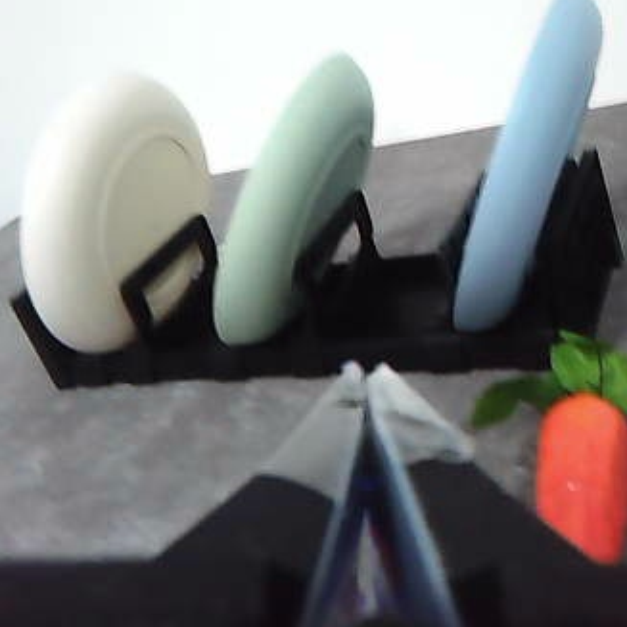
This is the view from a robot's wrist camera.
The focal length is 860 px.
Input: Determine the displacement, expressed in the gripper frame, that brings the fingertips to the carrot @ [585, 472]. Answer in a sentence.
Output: The move that takes the tool tip to the carrot @ [585, 472], in its own frame, is 0.09 m right, 0.15 m down and 0.18 m forward.
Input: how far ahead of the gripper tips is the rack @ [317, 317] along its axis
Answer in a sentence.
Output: Along the gripper's pointing direction, the rack @ [317, 317] lies ahead of the fingertips by 0.37 m.
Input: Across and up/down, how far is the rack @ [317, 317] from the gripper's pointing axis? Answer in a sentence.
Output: It's 0.03 m left and 0.18 m down in the gripper's frame.
